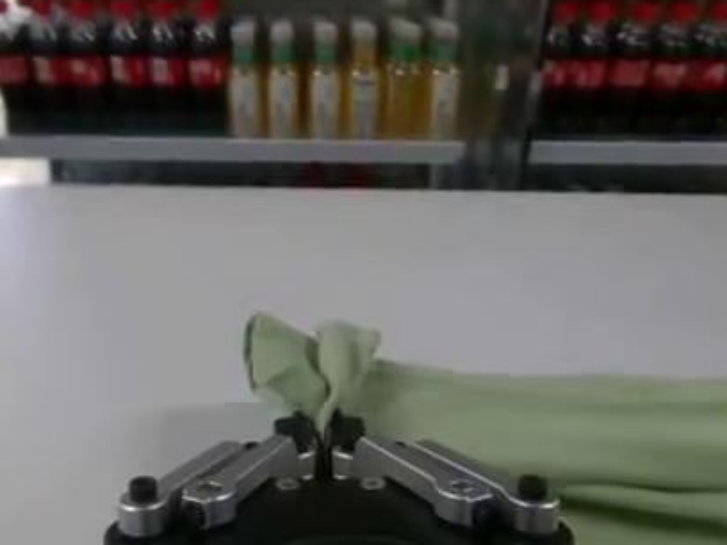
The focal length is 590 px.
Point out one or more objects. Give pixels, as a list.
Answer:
- shirt (314,360)

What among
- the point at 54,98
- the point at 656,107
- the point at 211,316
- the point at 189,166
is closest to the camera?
the point at 211,316

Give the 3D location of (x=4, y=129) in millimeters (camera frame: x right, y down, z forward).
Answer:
(-684, -275, 1039)

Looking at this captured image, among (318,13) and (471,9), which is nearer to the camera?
(471,9)

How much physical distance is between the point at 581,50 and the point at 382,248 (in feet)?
2.706

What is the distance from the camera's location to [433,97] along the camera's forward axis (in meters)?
1.095

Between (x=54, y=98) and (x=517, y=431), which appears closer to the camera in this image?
(x=517, y=431)

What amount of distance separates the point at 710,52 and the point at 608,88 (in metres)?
0.173

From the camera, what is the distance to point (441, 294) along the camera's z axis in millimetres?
403

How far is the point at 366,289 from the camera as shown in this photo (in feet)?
1.320

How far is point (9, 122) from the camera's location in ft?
3.381

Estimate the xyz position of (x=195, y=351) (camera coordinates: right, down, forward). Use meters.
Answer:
(-0.094, 0.044, 0.318)

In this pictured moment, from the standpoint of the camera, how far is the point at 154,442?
253mm

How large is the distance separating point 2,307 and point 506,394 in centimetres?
30.1

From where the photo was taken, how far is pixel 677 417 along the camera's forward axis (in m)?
0.289

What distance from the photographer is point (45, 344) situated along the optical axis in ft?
1.021

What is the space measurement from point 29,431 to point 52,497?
0.148 feet

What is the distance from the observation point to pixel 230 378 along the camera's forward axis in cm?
30.1
